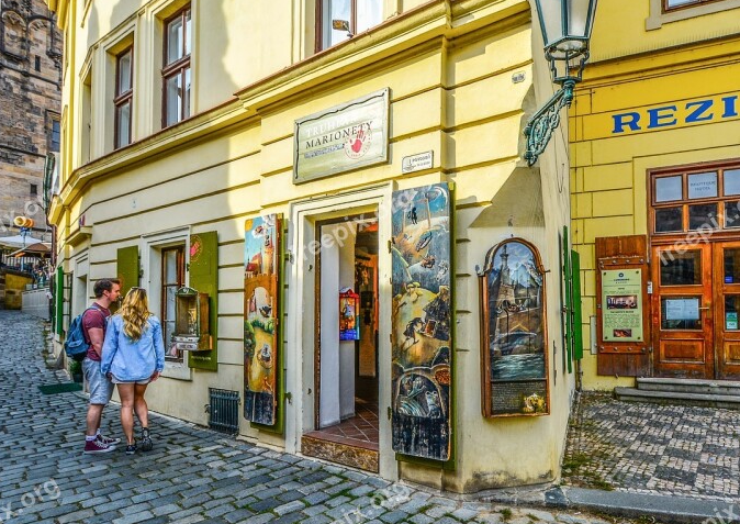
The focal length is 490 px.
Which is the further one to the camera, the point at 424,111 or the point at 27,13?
the point at 27,13

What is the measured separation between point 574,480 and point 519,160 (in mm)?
2838

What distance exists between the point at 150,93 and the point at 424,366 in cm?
678

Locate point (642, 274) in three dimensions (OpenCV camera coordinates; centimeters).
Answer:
(447, 20, 800)

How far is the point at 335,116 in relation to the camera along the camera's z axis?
5.28m

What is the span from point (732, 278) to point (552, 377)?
499cm

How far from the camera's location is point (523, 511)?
3885mm

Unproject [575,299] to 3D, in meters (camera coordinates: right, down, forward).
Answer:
(3.25, 0.59, 7.72)

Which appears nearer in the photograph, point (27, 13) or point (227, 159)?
point (227, 159)

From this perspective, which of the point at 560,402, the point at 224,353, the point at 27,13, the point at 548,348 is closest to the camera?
the point at 548,348

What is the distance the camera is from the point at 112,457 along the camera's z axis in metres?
5.38

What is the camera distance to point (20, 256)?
25222mm

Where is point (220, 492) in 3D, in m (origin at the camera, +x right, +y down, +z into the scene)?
(-1.33, 2.04, 4.37)

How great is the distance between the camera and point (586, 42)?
11.9 ft

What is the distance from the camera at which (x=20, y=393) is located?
28.6 feet

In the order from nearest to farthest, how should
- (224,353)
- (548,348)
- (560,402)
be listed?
(548,348) < (560,402) < (224,353)

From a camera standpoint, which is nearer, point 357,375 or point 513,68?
point 513,68

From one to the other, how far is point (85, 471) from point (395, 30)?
17.3 feet

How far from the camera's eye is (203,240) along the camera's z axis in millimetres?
6820

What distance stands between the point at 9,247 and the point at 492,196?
2863cm

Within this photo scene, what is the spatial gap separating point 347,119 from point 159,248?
4.43 metres

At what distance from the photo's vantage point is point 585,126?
8587mm

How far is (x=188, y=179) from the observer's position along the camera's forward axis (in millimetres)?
7245
